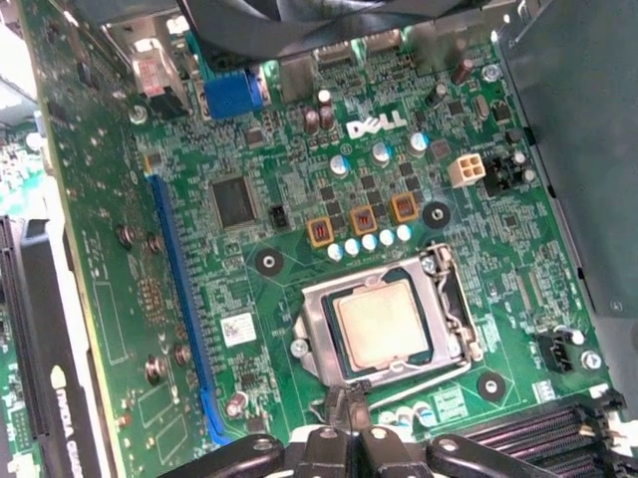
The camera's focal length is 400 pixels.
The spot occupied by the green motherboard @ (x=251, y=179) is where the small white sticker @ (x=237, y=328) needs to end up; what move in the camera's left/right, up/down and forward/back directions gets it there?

right 0.2 in / up 2.5 in / forward 0.3 in

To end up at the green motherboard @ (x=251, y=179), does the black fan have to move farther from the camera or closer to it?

farther

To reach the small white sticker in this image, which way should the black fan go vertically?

down

